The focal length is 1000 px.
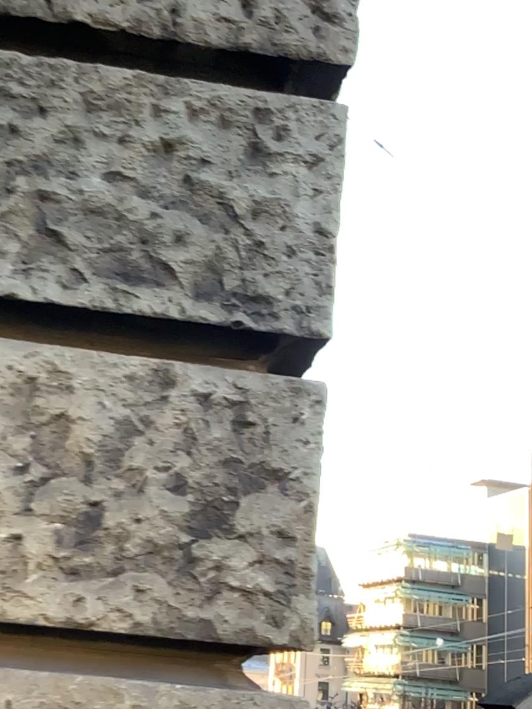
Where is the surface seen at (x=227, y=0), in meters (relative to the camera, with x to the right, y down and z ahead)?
(-0.07, -0.63, 1.82)

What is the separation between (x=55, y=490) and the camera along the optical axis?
150 cm

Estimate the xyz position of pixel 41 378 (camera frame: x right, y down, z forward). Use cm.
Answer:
(-35, 4, 154)

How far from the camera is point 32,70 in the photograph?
5.59 feet

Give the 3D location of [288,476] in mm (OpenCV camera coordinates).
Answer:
(36, 195, 1591)

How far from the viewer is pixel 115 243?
164 cm

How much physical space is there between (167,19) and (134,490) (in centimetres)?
84

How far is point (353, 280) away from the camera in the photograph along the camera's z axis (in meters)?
1.75

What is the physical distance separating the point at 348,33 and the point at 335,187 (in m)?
0.30

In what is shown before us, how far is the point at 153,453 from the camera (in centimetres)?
155

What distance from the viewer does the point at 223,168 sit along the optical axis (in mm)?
1714

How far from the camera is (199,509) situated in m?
1.53

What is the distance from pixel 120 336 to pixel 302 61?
1.98ft

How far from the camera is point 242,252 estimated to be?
1676 millimetres

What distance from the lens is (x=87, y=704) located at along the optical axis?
55.2 inches
